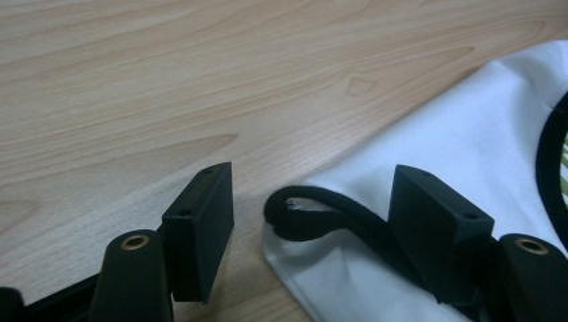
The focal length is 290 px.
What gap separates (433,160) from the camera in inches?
5.10

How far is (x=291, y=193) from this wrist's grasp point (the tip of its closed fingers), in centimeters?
0.9

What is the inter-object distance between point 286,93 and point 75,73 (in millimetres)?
93

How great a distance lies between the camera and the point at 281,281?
0.100 m

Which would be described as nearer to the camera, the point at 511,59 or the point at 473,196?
the point at 473,196

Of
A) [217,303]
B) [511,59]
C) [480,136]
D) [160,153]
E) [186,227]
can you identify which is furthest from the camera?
[511,59]

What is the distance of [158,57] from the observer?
5.41 inches

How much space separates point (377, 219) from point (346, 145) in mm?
43

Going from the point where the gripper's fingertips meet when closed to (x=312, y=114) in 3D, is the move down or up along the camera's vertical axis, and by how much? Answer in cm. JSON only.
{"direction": "up", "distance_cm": 3.0}

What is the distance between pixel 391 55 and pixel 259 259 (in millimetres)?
141

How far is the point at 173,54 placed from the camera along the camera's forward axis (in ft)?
0.460

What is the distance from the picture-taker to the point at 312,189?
0.380 feet

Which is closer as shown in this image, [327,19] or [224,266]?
[224,266]

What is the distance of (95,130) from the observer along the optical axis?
0.113 metres

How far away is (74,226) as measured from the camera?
0.314 feet

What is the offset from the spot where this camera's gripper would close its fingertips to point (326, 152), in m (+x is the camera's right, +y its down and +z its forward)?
(0.009, -0.012, 0.017)

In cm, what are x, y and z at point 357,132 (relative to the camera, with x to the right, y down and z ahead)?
(3.5, -1.4, 13.9)

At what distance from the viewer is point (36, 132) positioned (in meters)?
0.109

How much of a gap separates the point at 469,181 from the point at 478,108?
1.93 inches

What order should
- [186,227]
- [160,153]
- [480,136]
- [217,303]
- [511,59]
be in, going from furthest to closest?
[511,59] → [480,136] → [160,153] → [217,303] → [186,227]

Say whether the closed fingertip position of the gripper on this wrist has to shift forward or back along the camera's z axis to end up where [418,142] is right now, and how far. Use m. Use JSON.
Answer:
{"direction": "forward", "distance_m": 0.025}

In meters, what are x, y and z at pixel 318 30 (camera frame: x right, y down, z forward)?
(0.020, -0.077, 0.171)

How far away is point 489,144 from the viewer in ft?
0.471

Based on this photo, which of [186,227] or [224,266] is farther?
[224,266]

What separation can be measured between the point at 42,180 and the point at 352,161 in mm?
119

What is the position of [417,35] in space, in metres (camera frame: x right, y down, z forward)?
(0.087, -0.082, 0.189)
